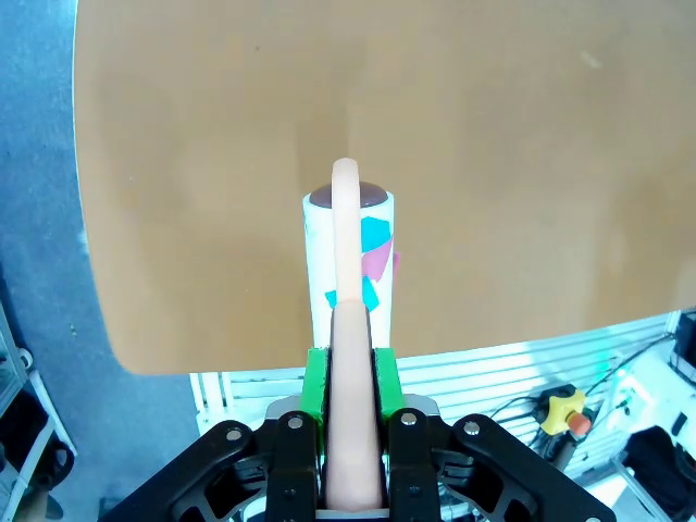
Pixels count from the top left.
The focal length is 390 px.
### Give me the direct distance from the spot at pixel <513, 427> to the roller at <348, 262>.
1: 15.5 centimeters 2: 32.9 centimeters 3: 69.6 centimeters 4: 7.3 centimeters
3: 69.6 centimeters

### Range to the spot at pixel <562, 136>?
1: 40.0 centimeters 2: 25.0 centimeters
1: 40.0 centimeters

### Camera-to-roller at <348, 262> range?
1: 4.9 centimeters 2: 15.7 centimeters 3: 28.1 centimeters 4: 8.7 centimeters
2: 15.7 centimeters

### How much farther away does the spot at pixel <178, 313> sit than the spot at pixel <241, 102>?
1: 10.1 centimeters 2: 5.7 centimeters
2: 5.7 centimeters

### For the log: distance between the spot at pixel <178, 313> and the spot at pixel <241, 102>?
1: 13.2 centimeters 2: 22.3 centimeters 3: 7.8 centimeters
2: 22.3 centimeters

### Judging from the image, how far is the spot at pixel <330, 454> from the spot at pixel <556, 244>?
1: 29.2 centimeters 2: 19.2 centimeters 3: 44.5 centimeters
3: 44.5 centimeters

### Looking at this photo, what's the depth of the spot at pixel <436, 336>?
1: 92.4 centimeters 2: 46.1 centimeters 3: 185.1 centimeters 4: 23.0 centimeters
2: 46.1 centimeters

